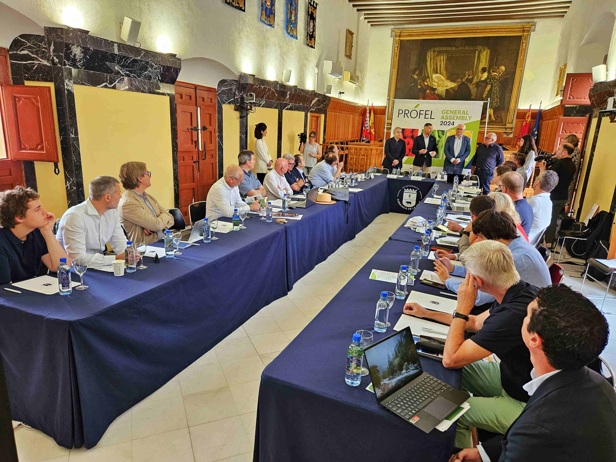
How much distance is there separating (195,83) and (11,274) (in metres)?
5.28

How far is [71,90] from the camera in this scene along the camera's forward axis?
4.23 meters

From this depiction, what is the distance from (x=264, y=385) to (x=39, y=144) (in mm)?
4046

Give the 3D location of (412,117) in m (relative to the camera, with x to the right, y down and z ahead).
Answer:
(2.56, -2.79, 9.59)

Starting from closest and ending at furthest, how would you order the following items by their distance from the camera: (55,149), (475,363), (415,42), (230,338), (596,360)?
(596,360), (475,363), (230,338), (55,149), (415,42)

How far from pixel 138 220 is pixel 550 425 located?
318 cm

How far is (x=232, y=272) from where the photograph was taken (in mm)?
3133

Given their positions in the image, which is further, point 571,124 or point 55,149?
point 571,124

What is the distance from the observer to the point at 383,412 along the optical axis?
1.44 meters

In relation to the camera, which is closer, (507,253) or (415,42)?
(507,253)

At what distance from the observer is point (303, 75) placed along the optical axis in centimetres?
980

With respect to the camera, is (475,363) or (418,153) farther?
(418,153)

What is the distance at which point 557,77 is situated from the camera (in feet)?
38.5

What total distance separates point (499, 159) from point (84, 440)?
7.91 m

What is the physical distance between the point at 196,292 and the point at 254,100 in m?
5.69

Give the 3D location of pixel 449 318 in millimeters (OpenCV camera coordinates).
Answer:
(745, 460, 2059)

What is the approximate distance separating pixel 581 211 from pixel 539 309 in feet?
22.3

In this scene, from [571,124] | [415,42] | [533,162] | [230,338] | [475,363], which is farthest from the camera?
[415,42]

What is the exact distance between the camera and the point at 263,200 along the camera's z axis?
175 inches

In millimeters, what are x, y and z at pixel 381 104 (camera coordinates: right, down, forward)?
(2729, -4733, 14617)

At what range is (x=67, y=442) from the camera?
2049 mm

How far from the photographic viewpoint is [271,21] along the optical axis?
26.1 ft

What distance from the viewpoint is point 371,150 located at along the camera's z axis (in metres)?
11.8
